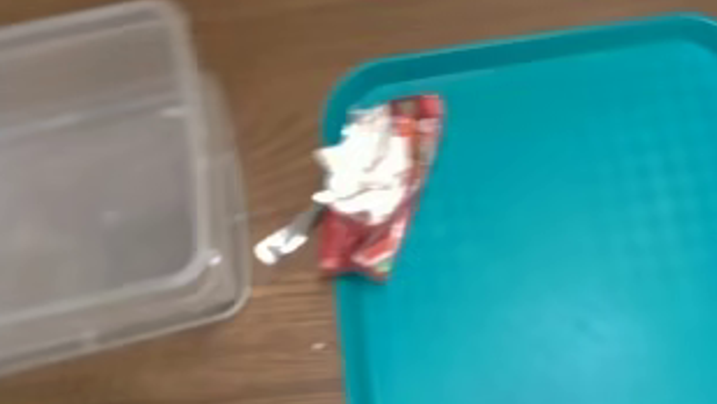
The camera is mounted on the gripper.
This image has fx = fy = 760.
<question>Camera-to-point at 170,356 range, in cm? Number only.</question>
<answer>50.8</answer>
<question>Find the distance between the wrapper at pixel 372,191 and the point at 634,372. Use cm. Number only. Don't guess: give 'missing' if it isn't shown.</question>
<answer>20.3</answer>
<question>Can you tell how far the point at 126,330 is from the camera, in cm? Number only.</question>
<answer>50.9</answer>
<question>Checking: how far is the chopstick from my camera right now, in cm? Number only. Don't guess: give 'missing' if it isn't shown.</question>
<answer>missing</answer>
